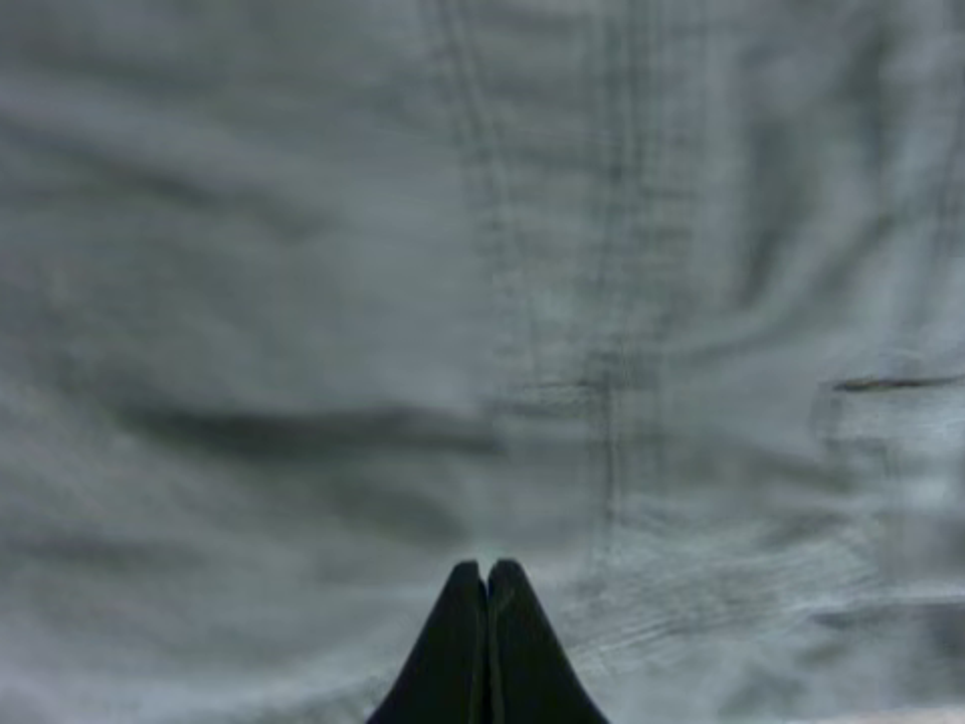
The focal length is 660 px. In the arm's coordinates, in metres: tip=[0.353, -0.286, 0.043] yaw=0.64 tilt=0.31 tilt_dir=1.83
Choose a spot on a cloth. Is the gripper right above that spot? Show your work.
Cloth: pixel (610, 290)
Going straight down, the gripper lands at: (467, 495)
Gap right in the image ≈ 0.027 m
Gap up in the image ≈ 0.042 m
Image right, in the arm's axes = (cos(yaw), sin(yaw)) = (cos(0.64), sin(0.64)) = (0.802, 0.597)
Image up, in the arm's axes = (-sin(yaw), cos(yaw)) = (-0.597, 0.802)
Move = gap right × image right + gap up × image up = 0.027 × (0.802, 0.597) + 0.042 × (-0.597, 0.802) = (-0.003, 0.050) m
Target = tip + move = (0.353, -0.286) + (-0.003, 0.050) = (0.350, -0.236) m
Distance to move = √((-0.003)² + 0.050²) = 0.050 m
Lined up (within 0.02 m)? 0.050 ≥ 0.02, so no
